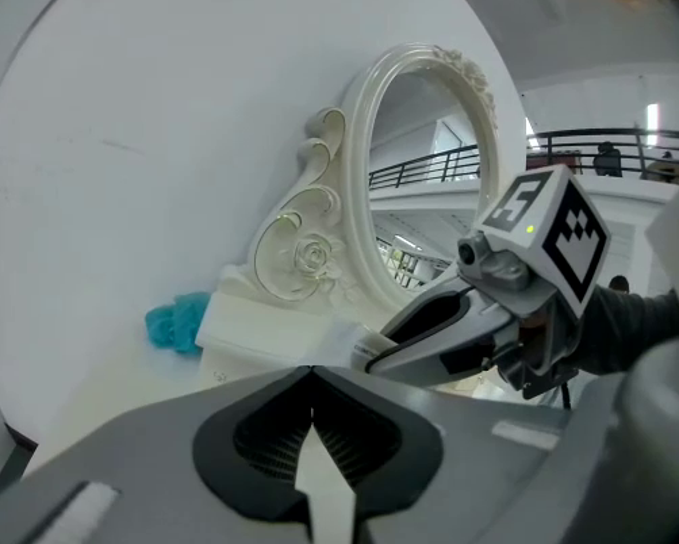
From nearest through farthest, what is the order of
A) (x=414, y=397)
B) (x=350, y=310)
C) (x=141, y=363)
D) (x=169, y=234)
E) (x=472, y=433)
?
(x=472, y=433) → (x=414, y=397) → (x=141, y=363) → (x=169, y=234) → (x=350, y=310)

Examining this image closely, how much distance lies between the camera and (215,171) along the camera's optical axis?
0.25 metres

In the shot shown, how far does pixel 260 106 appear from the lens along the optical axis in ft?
0.84

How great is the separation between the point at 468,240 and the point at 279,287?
25.1 cm

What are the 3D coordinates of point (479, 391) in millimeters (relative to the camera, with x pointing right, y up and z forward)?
(410, -339, 492)

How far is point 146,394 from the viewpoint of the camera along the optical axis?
0.14 metres

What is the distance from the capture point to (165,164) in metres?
0.22

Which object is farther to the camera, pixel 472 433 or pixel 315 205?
pixel 315 205

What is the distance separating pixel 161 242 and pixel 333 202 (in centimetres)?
27.0

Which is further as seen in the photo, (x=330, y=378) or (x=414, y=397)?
(x=330, y=378)

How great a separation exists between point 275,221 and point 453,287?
0.754 feet

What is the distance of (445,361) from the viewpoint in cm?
11.8

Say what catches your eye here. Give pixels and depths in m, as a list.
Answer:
- teal puff (173, 322): 0.220 m

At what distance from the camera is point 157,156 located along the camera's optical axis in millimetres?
207

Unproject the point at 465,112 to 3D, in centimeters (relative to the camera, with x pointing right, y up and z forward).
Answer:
(37.8, 45.4, 46.5)

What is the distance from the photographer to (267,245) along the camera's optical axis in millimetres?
277

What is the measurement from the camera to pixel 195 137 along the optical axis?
0.23 meters

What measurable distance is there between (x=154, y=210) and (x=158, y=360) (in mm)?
214
